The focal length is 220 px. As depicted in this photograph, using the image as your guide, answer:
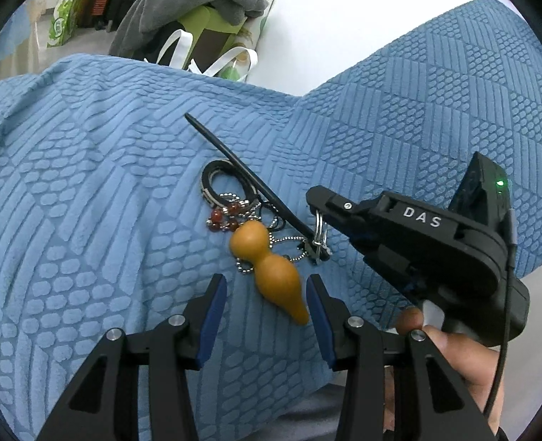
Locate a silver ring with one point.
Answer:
(320,227)

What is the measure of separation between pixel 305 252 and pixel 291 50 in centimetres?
56.7

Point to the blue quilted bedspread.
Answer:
(90, 209)

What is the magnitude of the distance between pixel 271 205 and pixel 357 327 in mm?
125

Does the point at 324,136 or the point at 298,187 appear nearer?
the point at 298,187

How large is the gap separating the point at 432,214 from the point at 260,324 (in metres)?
0.12

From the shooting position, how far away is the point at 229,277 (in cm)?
14.1

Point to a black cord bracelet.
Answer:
(215, 184)

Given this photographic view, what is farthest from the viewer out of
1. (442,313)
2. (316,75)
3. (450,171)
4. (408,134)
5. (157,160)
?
(316,75)

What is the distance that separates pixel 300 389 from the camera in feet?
0.42

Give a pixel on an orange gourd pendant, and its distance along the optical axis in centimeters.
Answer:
[265,266], 13.8 centimeters

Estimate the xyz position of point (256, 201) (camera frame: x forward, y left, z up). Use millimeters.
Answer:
(171, 12, 15)

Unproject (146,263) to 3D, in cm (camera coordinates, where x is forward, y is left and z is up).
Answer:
(10.9, 7.1, -2.5)

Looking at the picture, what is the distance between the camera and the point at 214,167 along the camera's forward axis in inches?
6.19

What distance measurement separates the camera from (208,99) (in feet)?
0.68

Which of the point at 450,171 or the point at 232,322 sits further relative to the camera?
the point at 450,171

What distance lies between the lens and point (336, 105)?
0.26 metres

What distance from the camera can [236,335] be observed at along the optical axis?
0.12m

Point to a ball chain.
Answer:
(286,240)

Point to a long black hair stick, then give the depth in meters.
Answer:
[233,159], 0.168 meters

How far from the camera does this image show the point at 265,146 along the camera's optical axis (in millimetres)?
234

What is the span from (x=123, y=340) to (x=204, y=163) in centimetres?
14.2

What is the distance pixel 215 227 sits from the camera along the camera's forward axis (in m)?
0.15
